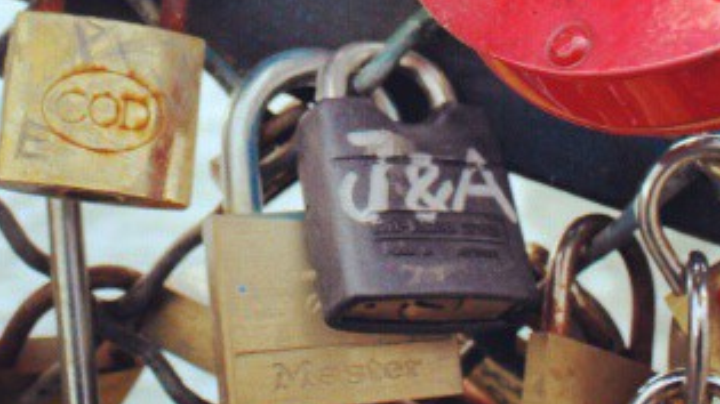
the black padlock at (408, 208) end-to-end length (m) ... 0.06
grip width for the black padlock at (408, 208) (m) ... 0.04
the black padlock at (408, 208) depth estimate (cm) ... 53
